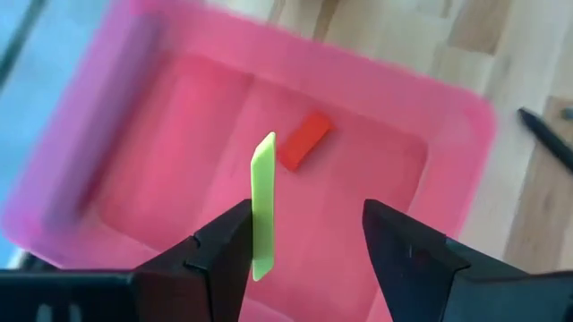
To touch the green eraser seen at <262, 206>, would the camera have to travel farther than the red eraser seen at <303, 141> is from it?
No
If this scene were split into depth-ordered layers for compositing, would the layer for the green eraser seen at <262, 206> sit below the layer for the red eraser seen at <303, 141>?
No
